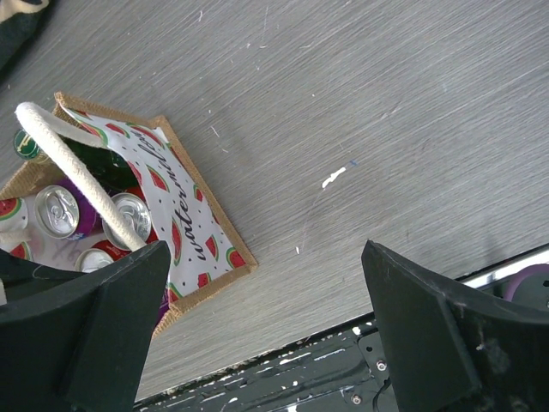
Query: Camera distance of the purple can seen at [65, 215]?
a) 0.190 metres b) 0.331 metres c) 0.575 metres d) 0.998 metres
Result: b)
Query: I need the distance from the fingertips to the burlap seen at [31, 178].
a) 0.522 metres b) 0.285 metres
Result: b)
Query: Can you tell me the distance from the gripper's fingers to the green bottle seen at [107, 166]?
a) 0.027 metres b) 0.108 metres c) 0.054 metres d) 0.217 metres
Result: d)
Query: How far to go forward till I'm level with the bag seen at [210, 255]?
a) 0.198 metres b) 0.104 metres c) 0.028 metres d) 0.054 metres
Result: b)
